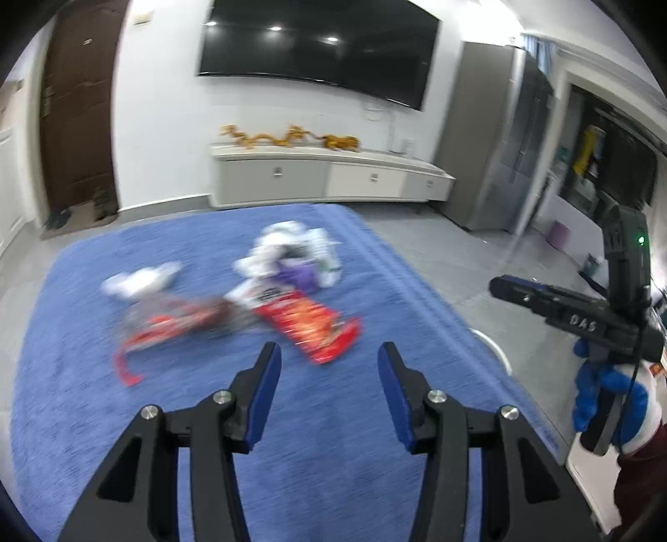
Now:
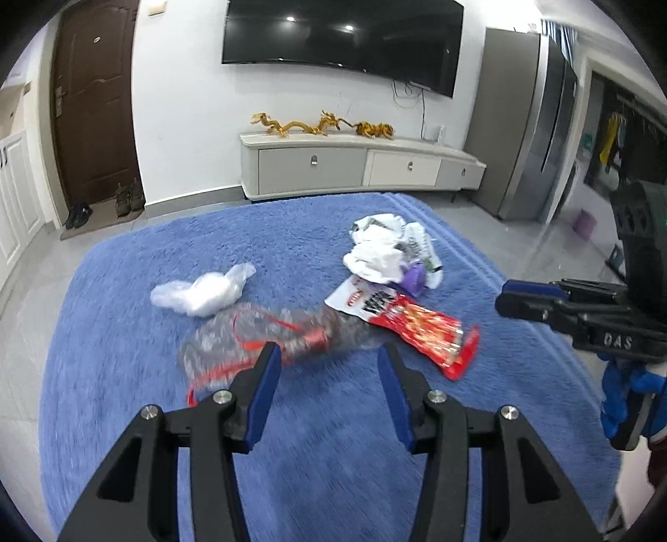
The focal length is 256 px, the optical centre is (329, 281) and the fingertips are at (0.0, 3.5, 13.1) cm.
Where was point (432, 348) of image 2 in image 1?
[306, 336]
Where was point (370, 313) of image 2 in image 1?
[257, 305]
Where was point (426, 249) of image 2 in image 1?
[323, 251]
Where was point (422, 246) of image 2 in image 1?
[319, 248]
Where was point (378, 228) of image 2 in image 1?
[282, 233]
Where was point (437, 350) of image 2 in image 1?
[310, 338]
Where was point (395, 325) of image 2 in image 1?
[276, 316]
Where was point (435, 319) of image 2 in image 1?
[317, 312]
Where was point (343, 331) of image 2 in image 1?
[228, 319]
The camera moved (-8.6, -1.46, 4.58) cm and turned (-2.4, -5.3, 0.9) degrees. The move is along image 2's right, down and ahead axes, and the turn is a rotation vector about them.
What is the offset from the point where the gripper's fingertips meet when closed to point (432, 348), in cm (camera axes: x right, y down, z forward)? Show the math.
Match in image 1: (306, 336)
Lens distortion: too large to triangulate
Depth by eye: about 19.8 cm
Right of the camera: about 8.6 cm
Down from the camera: about 5.7 cm
From the fingertips = (right, down, depth) - fingertips = (8.6, 5.7, 19.8) - (0.0, 3.5, 13.1) = (8.6, 2.2, 6.7) cm
Between the fingers? no
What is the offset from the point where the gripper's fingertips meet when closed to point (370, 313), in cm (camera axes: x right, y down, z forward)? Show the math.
Match in image 1: (257, 305)
Lens distortion: small
Corrected for the turn = (257, 305) rotated by (2.4, 5.3, -0.9) degrees = (282, 295)
Parallax in x = 282 - 370 = -88 px
Pixels from centre = 282 - 329 = -47 px
Depth = (focal length * move right - pixels from centre * move ahead) / parallax = (256 * (-8.6) - (-47) * 4.58) / (-88) = (-2201.6 - (-215.26)) / (-88) = -1986.34 / (-88) = 22.6 cm
Right of the camera = (x - centre x) * depth / focal length = (370 - 329) * 22.6 / 256 = 3.6 cm
Down from the camera = (y - centre y) * depth / focal length = (313 - 281) * 22.6 / 256 = 2.8 cm
From the fingertips = (right, down, depth) - fingertips = (3.6, 2.8, 22.6) - (0.0, 3.5, 13.1) = (3.6, -0.7, 9.5) cm
Between the fingers? no
